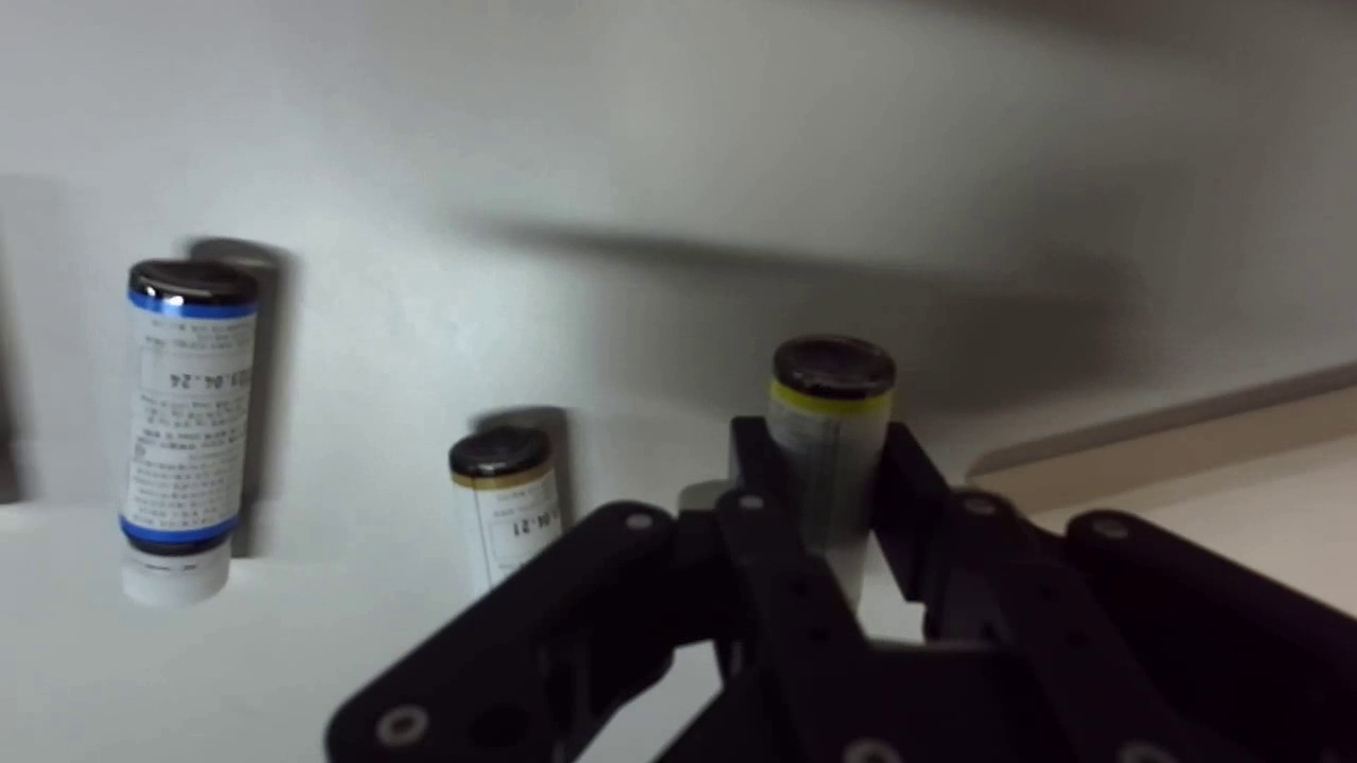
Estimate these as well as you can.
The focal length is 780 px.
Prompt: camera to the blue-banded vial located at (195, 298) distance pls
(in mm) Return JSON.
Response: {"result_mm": 161}

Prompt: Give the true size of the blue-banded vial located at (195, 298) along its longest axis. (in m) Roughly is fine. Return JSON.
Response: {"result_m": 0.08}

